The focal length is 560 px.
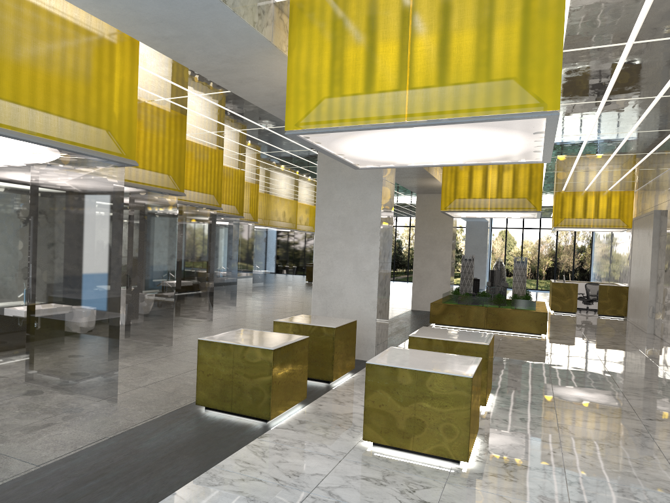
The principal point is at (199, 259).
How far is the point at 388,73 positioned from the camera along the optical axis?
264 inches

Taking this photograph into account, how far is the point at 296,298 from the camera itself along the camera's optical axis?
2956 centimetres

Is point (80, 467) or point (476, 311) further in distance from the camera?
point (476, 311)

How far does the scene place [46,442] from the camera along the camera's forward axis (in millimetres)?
7199

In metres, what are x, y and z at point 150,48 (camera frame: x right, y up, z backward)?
(-0.81, 3.56, -9.43)

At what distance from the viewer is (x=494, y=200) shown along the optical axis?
62.3 ft

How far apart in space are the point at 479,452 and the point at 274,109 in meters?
7.00

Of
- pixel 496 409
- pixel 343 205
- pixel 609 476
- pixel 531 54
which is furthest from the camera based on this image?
pixel 343 205

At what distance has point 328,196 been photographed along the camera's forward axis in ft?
45.6

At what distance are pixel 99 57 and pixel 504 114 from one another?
17.7 ft

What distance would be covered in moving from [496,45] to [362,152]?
2695 mm

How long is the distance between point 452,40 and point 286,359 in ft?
16.0

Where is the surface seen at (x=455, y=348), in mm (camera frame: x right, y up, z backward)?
(4403, -1528, -9626)

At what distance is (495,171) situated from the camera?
18981 millimetres

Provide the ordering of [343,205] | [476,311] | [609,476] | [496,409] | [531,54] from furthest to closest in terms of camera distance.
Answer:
[476,311] → [343,205] → [496,409] → [609,476] → [531,54]

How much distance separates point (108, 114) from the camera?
843cm

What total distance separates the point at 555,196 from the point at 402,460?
25.7 metres

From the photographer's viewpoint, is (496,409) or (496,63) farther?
(496,409)

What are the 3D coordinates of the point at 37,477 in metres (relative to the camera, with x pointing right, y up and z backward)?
(-1.79, -2.39, -6.15)

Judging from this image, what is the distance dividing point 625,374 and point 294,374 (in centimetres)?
938

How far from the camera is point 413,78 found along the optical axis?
6554 millimetres

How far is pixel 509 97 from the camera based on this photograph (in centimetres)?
606
